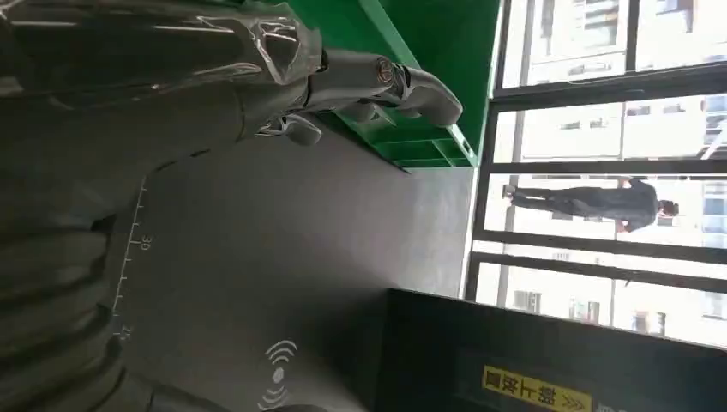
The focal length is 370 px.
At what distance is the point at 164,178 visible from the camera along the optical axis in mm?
207

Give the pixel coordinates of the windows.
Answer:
(591, 197)
